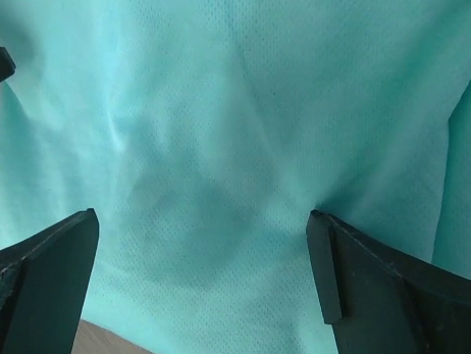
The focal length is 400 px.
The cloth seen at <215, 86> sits 2 inches from the gripper's fingertips.
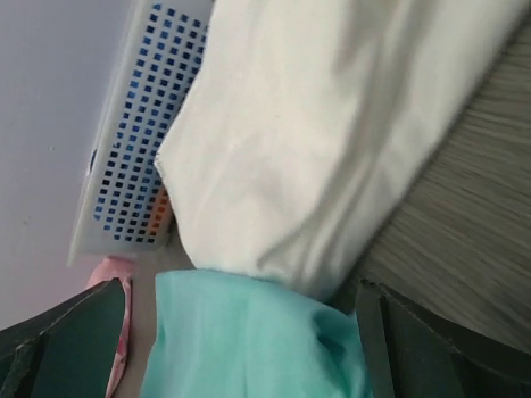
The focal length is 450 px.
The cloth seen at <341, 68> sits 4 inches from the gripper's fingertips.
